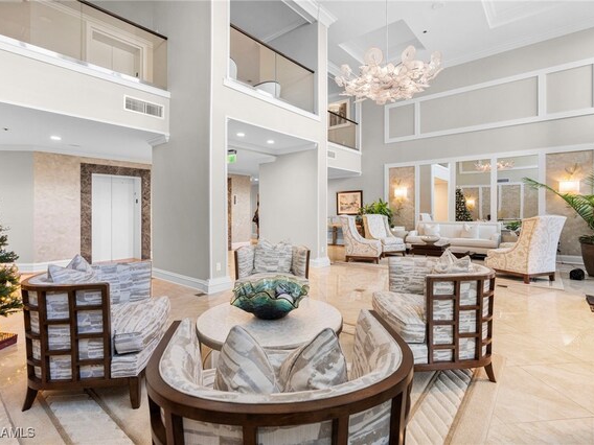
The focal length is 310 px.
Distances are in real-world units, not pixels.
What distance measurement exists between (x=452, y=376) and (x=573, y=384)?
76cm

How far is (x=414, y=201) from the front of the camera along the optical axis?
9.03 m

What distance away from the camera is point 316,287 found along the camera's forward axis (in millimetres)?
4891

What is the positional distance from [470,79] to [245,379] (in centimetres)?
956

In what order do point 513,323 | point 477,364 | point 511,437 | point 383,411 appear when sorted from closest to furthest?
point 383,411 < point 511,437 < point 477,364 < point 513,323

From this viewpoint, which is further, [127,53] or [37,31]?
[127,53]

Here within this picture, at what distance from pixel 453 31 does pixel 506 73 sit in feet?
5.93

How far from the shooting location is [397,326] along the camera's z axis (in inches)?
83.5

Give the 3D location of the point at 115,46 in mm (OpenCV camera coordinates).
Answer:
(-2599, -2522, 4490)

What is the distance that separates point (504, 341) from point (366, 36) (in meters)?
7.39

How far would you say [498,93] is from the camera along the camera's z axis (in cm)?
772

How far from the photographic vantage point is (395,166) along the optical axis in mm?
9322

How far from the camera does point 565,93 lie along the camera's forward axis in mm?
6874

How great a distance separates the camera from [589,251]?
18.3 ft

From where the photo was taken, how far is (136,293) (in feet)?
8.66

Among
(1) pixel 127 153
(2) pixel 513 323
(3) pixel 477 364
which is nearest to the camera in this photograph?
(3) pixel 477 364

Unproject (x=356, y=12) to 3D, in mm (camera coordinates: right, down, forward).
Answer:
(1190, -4256, 6340)

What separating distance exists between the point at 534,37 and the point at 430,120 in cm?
271

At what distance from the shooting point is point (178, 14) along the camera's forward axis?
5.03m

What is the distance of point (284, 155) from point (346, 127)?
3463mm

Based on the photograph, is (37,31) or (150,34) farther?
(150,34)

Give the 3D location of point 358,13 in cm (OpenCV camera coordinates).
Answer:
(124, -426, 637)

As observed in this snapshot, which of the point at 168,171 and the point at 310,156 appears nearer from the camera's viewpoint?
the point at 168,171
